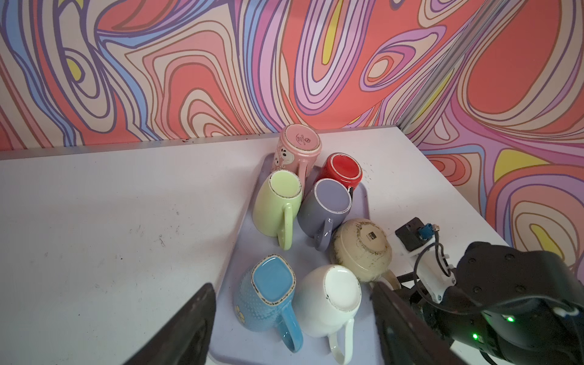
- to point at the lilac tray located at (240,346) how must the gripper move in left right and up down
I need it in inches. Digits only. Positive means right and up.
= -2.8, -9.0
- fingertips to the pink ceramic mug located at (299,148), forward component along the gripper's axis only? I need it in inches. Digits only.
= 11.7
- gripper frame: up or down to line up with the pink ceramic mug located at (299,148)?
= down
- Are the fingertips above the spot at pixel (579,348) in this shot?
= yes
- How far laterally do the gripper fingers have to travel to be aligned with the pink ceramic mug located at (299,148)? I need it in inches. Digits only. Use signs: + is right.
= 0.6
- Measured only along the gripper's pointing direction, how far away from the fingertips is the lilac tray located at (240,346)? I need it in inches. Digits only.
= 3.7
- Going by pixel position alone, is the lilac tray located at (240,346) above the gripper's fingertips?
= no
